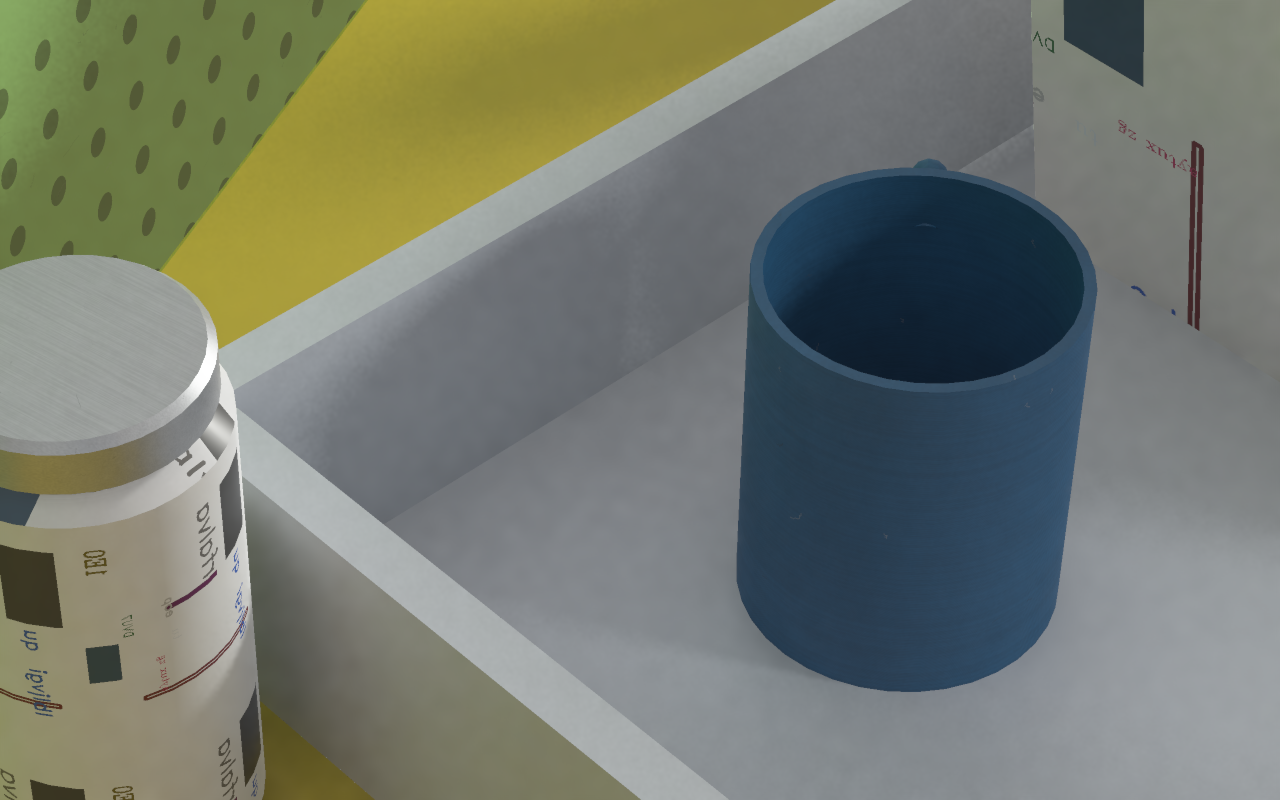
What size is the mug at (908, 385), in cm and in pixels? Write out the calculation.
Actual span ≈ 12.8 cm
Edge pixels: (870, 688), (938, 161)
Span in pixels = sqrt((938 - 870)^2 + (688 - 161)^2) = 531 px
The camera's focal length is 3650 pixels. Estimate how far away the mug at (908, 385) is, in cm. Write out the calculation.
Depth = focal length * actual span / span in pixels = 3650 * 12.8 / 531 = 88.0 cm
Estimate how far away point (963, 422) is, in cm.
82.6
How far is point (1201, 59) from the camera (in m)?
0.912
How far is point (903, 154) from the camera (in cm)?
100.9
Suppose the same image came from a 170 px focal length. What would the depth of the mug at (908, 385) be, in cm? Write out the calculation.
Depth = focal length * actual span / span in pixels = 170 * 12.8 / 531 = 4.1 cm
